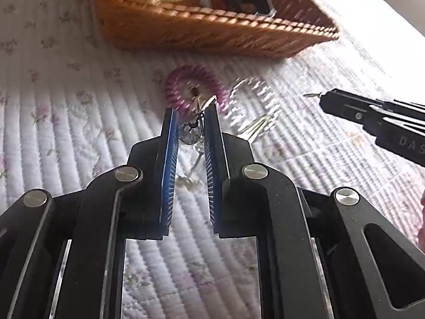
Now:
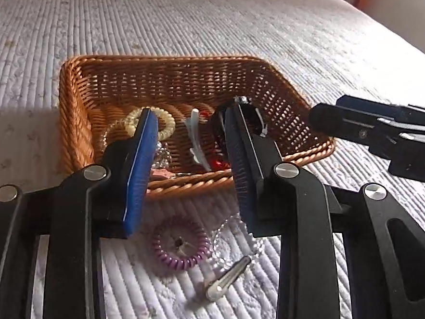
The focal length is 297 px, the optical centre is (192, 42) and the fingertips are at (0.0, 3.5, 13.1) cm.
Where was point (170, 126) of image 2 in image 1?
out of view
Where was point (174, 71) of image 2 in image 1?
out of view
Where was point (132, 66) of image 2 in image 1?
out of view
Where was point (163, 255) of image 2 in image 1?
[179, 101]
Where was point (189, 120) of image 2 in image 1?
out of view
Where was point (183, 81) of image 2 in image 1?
out of view
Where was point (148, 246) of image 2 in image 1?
[162, 94]
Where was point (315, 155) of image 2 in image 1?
[321, 34]
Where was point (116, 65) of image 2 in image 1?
out of view
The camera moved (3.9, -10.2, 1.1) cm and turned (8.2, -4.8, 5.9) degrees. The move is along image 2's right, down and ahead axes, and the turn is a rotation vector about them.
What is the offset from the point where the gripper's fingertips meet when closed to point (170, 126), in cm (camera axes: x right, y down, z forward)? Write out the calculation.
Match in image 1: out of view, so can't triangulate
Depth by eye: about 31.8 cm
Right of the camera: about -2.5 cm
Down from the camera: about 9.2 cm
From the fingertips = (right, down, depth) - fingertips = (-2.5, 9.2, 31.8) - (0.0, 3.5, 13.1) = (-2.5, 5.7, 18.7) cm
Between the fingers? no
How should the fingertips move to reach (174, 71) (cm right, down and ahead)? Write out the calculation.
Match in image 1: out of view, so can't triangulate
Depth by eye: about 37.6 cm
Right of the camera = (x - centre x) * depth / focal length = (174 - 192) * 37.6 / 297 = -2.3 cm
Down from the camera = (y - centre y) * depth / focal length = (71 - 42) * 37.6 / 297 = 3.7 cm
From the fingertips = (right, down, depth) - fingertips = (-2.3, 3.7, 37.6) - (0.0, 3.5, 13.1) = (-2.3, 0.2, 24.5) cm
Between the fingers? no
